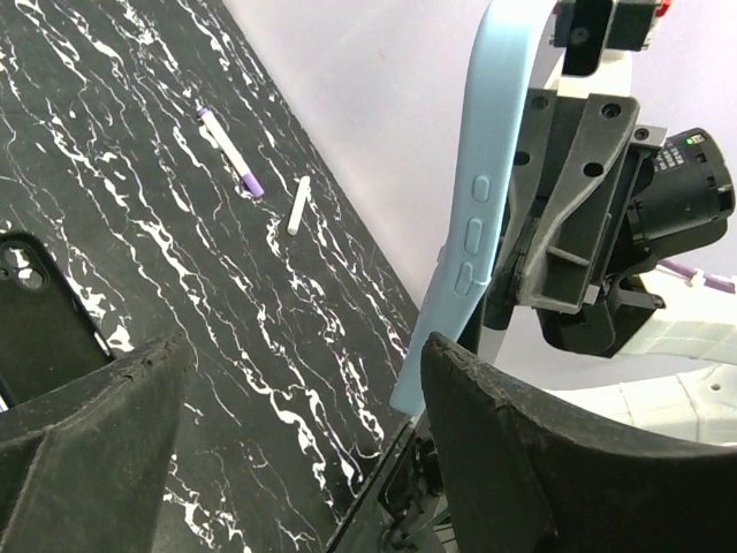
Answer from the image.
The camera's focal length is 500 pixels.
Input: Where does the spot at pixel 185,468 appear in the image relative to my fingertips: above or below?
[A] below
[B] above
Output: A
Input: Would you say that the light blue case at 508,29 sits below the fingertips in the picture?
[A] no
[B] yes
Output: A
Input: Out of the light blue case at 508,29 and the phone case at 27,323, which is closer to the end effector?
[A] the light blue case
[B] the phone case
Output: A
